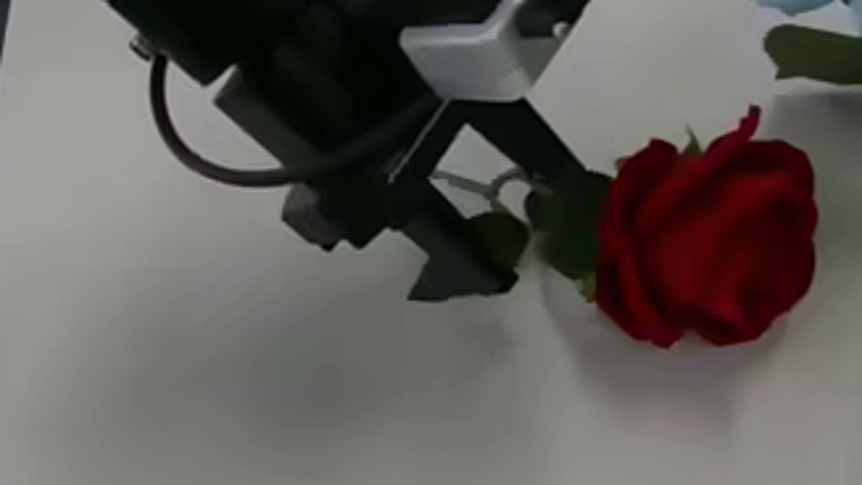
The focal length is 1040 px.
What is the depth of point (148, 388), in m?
0.49
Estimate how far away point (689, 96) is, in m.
0.46
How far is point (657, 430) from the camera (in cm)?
37.7
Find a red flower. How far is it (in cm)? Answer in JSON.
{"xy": [734, 238], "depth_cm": 35.0}
